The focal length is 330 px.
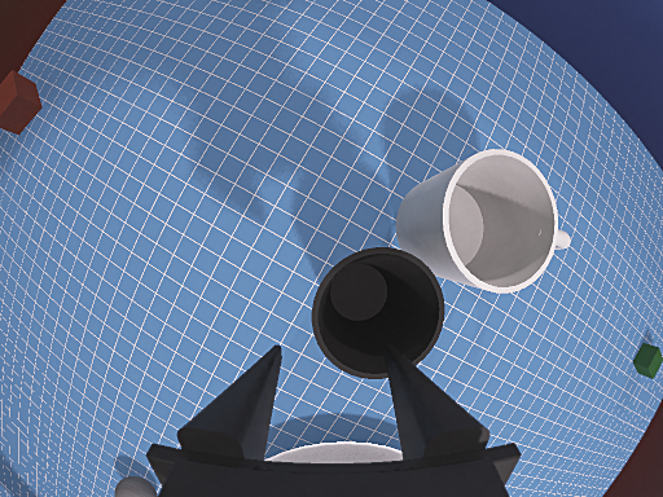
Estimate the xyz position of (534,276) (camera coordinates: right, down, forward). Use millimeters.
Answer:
(106, 15, 147)

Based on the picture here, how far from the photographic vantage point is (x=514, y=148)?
0.23 meters

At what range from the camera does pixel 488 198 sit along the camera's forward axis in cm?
20.9

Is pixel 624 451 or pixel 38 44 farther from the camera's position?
pixel 624 451

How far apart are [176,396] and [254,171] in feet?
0.61

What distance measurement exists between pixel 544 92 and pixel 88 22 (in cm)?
45.6

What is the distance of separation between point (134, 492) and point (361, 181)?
0.33 meters

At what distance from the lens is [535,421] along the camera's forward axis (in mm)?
242

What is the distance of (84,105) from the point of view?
212mm

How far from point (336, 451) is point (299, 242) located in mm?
160

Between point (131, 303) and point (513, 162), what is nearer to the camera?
point (513, 162)

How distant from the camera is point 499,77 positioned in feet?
0.76

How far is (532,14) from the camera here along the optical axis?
1.181ft

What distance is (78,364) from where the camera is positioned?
0.22 m

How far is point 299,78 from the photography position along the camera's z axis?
0.22 m

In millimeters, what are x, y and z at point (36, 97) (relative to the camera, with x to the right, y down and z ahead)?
(-289, -148, 201)
